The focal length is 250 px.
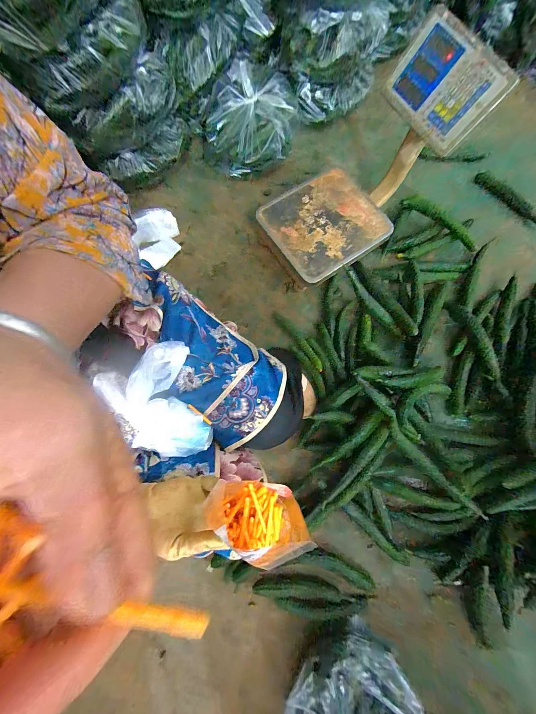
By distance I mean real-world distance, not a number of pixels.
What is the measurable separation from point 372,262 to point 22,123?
2.670 ft

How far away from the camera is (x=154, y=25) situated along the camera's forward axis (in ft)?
2.22

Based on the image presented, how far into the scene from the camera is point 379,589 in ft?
1.99

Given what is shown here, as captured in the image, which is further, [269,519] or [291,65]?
[291,65]

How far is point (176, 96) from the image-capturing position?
76.3 centimetres

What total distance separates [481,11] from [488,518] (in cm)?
175.0

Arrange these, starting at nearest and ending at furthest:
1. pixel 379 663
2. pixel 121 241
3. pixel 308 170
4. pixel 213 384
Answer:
pixel 121 241 → pixel 213 384 → pixel 379 663 → pixel 308 170

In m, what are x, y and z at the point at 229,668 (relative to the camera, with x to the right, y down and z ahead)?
(-0.090, 0.732, 0.592)

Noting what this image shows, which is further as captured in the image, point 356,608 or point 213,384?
point 356,608

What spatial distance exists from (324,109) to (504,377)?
40.75 inches

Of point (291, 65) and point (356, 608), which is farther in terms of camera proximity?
point (291, 65)

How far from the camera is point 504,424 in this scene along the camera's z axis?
0.67 meters

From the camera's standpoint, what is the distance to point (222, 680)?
590 mm

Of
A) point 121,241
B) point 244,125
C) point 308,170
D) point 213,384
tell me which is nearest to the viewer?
point 121,241

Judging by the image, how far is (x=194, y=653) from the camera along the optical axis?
1.989 feet

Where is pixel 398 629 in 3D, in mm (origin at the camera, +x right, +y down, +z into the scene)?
(304, 632, 584)

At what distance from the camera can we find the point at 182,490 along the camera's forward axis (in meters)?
0.28

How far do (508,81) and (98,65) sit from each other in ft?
2.87

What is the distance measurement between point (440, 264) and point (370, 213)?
271 millimetres

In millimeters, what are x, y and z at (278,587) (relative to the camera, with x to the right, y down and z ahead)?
(25, 557, 608)

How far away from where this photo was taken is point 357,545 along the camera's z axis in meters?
0.64

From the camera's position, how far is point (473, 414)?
2.290 ft

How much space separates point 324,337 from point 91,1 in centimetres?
88.6
